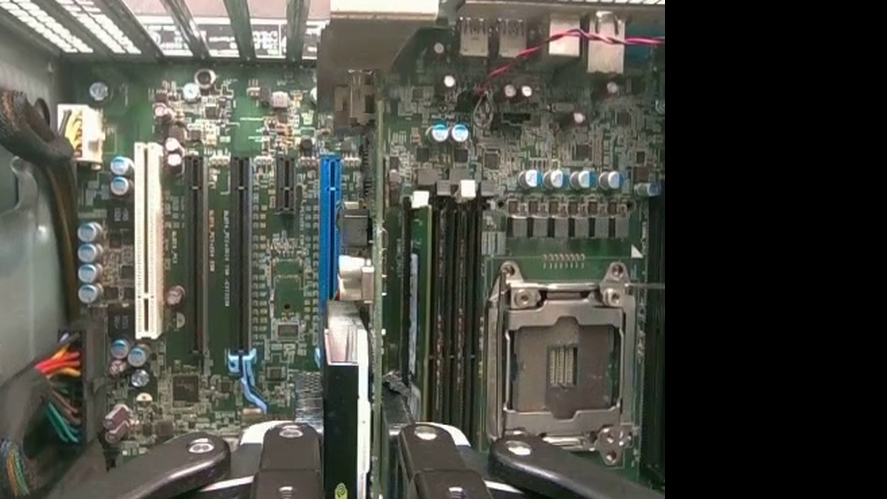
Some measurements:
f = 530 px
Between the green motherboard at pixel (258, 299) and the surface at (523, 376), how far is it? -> about 13.4 cm
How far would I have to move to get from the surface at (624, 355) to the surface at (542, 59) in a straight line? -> about 15.0 cm
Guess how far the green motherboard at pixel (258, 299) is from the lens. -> about 25.0 cm
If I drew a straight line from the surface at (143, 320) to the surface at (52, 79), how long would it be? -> about 11.3 cm
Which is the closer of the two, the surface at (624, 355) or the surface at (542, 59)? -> the surface at (542, 59)
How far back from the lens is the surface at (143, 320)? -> about 23.4 cm
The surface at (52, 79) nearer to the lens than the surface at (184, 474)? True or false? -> false
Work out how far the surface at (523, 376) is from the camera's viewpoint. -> about 26.2 cm
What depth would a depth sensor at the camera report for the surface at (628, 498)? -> about 8.9 cm
